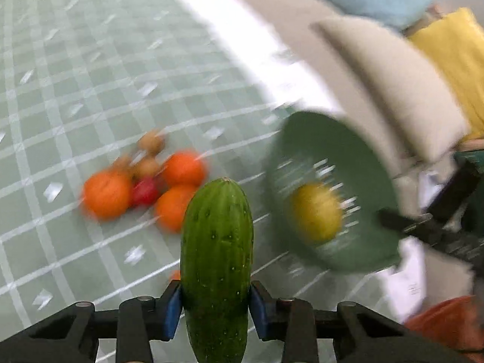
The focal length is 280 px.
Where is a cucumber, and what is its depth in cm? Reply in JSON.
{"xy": [217, 221], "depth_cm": 10.6}
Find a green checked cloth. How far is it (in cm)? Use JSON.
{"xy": [65, 64], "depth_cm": 29.4}
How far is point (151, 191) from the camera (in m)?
0.26
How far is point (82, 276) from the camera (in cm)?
22.8
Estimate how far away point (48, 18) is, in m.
0.31
